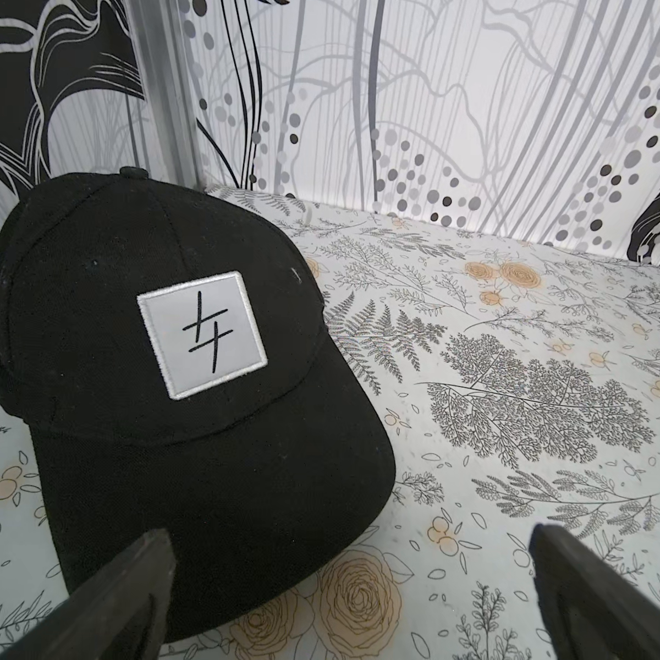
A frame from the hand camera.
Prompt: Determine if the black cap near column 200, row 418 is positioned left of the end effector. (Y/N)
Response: Y.

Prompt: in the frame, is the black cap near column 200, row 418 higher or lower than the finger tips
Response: Higher.

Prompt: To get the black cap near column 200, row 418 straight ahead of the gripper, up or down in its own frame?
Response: Down.

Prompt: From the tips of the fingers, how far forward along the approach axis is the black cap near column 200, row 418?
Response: 0.081 m.

